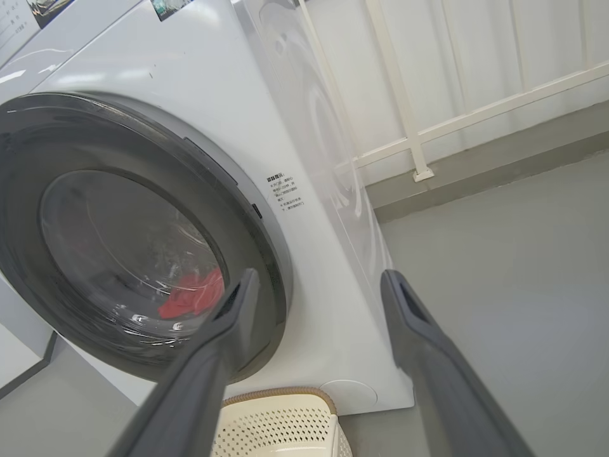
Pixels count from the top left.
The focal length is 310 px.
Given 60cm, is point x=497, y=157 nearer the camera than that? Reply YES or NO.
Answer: NO
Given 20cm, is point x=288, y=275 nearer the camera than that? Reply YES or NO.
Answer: NO
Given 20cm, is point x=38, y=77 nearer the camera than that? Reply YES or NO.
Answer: NO
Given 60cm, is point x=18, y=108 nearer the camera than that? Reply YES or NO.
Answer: YES
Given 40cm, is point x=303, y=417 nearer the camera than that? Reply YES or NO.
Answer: NO
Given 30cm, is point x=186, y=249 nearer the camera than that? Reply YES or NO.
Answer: NO
